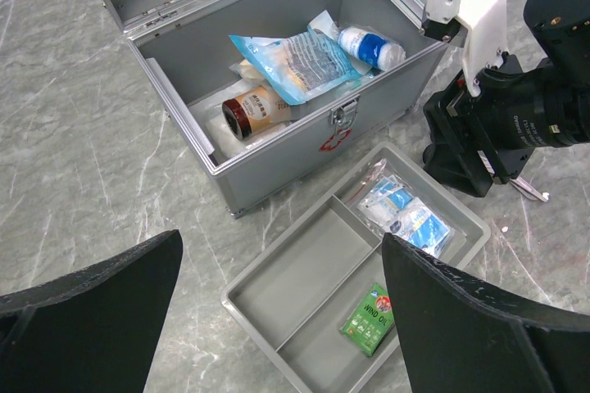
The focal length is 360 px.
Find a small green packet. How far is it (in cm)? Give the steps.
Pixel: (369, 322)
Edge pixels: (356, 308), (388, 331)
Size in pixels = √((388 - 356)² + (331 - 308)²) = 39 px
Real size ≈ 3.5 cm
Distance from the camera = focal length × real size / size in pixels = 360 × 3.5 / 39 = 32.3 cm
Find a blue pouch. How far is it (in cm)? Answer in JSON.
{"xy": [304, 65], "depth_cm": 37.9}
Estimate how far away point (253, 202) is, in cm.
37.3
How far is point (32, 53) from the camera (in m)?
0.446
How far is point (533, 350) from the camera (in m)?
0.055
